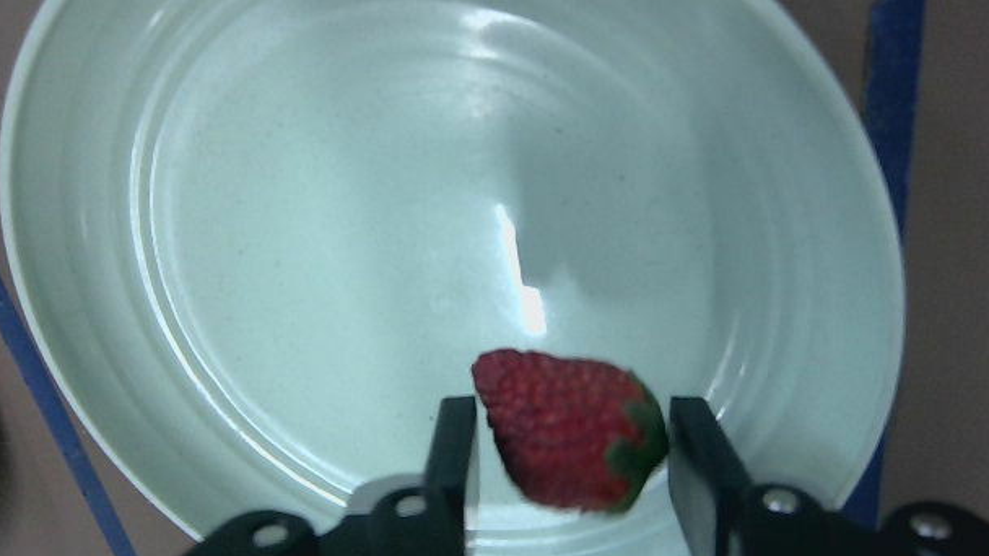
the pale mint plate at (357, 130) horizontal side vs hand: Left.
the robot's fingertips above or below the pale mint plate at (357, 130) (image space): Below.
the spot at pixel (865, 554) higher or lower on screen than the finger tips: Lower.
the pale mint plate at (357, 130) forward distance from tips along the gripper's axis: 2.2 centimetres.
